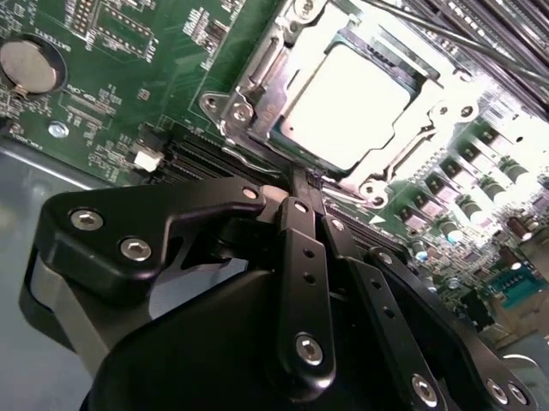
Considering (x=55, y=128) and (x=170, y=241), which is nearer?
(x=170, y=241)

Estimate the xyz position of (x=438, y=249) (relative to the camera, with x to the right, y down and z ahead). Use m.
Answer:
(0.094, 0.026, 0.192)

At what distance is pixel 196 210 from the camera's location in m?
0.092

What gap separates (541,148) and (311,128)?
0.110 metres

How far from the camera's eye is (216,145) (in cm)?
15.5

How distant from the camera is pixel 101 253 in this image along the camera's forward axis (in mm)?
66

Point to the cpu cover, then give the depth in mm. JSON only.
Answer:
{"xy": [441, 110], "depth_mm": 141}

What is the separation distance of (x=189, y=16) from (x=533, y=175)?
17.2 centimetres

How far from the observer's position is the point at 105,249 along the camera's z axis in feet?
0.221

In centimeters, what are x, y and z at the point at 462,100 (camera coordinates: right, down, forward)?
(7.9, -4.3, 14.0)

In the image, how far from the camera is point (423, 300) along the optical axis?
103 millimetres

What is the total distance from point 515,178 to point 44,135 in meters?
0.217

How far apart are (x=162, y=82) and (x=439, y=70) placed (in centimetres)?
11.1

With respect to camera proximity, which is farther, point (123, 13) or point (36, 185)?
point (36, 185)

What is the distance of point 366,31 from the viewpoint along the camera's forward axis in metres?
0.124

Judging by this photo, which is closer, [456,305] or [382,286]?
[382,286]

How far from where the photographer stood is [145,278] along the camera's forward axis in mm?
68

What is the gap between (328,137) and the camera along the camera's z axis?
0.472 ft
